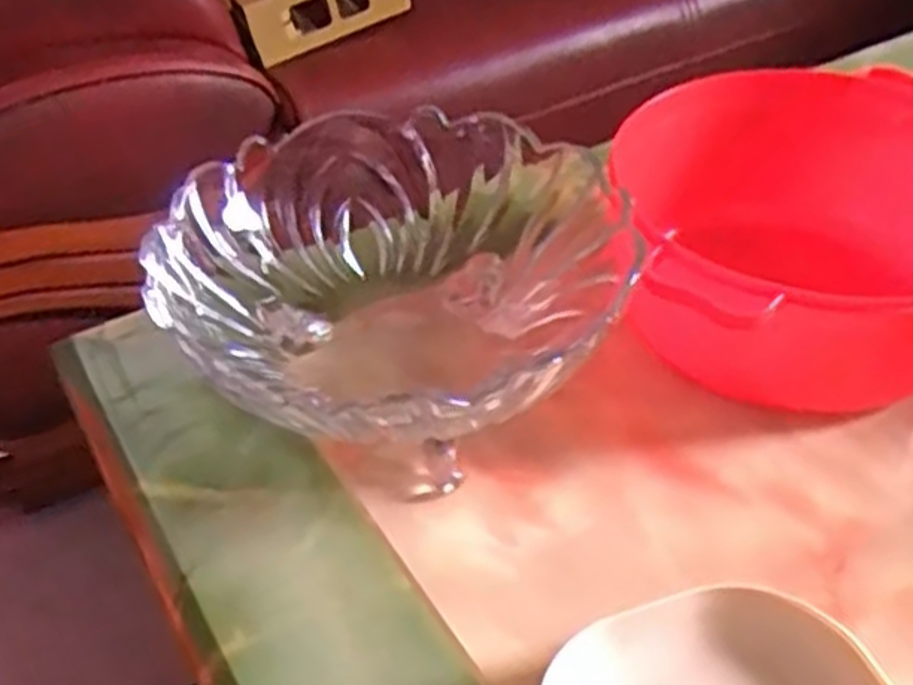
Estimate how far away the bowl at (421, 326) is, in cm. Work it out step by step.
Edges: (240, 408), (522, 126)
Physical span ≈ 21.4 cm
Apparent span = √((522 − 240)² + (408 − 126)²) = 399 px
Focal length ≈ 980 px
Distance from the camera = focal length × physical span / apparent span = 980 × 21.4 / 399 = 52.6 cm
